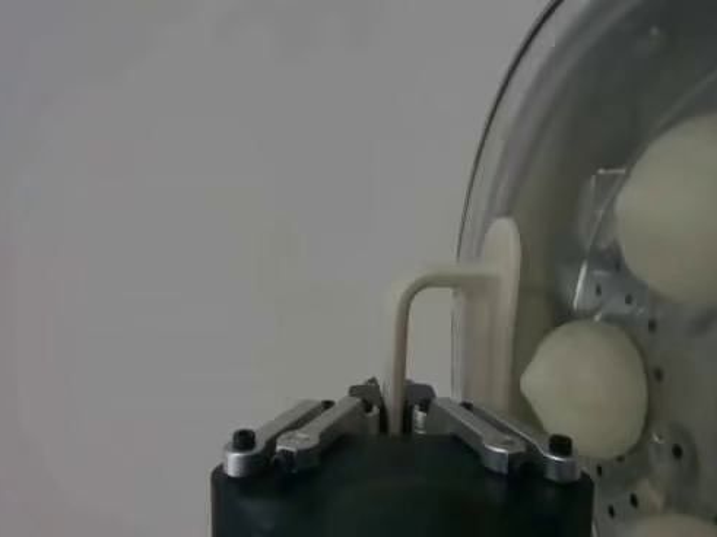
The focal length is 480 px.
How far off is the spot at (403, 73) from the spot at (335, 260), in inches?
=> approximately 7.9 inches
Give the depth of the spot at (459, 73) relative to the camera. Answer in inches.
=> approximately 18.9 inches
What distance separates the spot at (62, 353) from the spot at (459, 73), in inches?
=> approximately 19.6 inches
